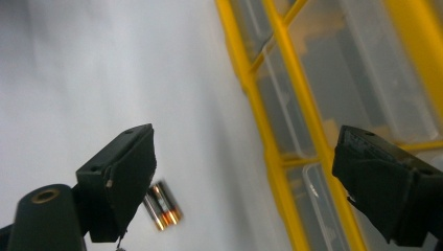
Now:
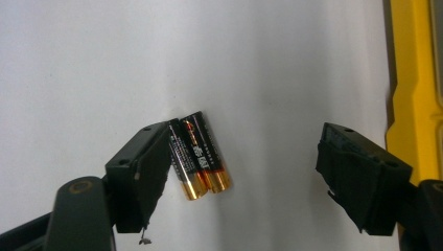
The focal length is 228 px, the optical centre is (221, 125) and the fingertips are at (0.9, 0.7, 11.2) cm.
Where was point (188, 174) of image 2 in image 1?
[156, 214]
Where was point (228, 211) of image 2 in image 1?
[183, 236]
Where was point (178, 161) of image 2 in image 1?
[150, 209]
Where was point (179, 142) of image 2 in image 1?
[150, 197]
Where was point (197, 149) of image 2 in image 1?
[160, 200]
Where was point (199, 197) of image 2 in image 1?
[165, 229]
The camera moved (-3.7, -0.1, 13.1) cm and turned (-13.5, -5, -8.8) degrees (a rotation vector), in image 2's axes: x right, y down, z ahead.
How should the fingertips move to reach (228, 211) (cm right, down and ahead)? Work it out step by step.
Same point in image 1: (183, 236)
Lens distortion: small
Without the rotation = (183, 236) rotated by (13.5, 5, 8.8) degrees = (194, 170)
Shift in y = 170 - 211 = -41 px
Pixels from centre = 170 - 125 = 45 px
Depth = (focal length * move down - pixels from centre * move ahead) / shift = (228 * (-0.1) - 45 * 13.1) / (-41) = (-22.8 - 589.5) / (-41) = -612.3 / (-41) = 14.9 cm
Right of the camera = (x - centre x) * depth / focal length = (228 - 221) * 14.9 / 228 = 0.5 cm
Down from the camera = (y - centre y) * depth / focal length = (211 - 125) * 14.9 / 228 = 5.6 cm
Offset = (right, down, depth) - fingertips = (0.5, 5.6, 14.9) - (0.9, 0.7, 11.2) = (-0.4, 4.9, 3.7) cm
Between the fingers? no
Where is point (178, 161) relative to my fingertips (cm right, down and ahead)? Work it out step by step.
Same point in image 1: (150, 209)
Lens distortion: small
Without the rotation = (150, 209) rotated by (13.5, 5, 8.8) degrees = (167, 142)
Shift in y = 142 - 161 = -19 px
Pixels from centre = 142 - 125 = 17 px
Depth = (focal length * move down - pixels from centre * move ahead) / shift = (228 * (-0.1) - 17 * 13.1) / (-19) = (-22.8 - 222.7) / (-19) = -245.5 / (-19) = 12.9 cm
Right of the camera = (x - centre x) * depth / focal length = (178 - 221) * 12.9 / 228 = -2.4 cm
Down from the camera = (y - centre y) * depth / focal length = (161 - 125) * 12.9 / 228 = 2.0 cm
Offset = (right, down, depth) - fingertips = (-2.4, 2.0, 12.9) - (0.9, 0.7, 11.2) = (-3.3, 1.3, 1.7) cm
Between the fingers? no
